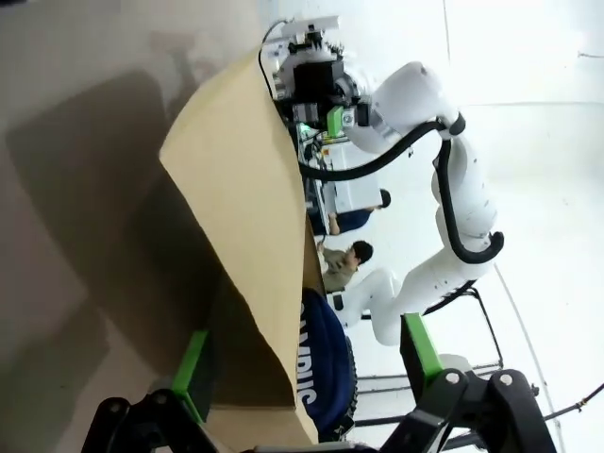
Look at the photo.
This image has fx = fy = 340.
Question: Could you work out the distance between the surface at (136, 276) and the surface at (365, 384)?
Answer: approx 281 cm

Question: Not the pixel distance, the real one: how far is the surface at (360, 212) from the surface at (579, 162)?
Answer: Best guess: 407 cm.

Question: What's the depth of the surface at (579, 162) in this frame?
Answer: That's 394 cm.

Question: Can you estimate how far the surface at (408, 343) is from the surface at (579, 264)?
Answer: Roughly 445 cm.

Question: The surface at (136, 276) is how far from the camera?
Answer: 19 cm from the camera.

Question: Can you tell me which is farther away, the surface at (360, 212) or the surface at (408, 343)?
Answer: Probably the surface at (360, 212).

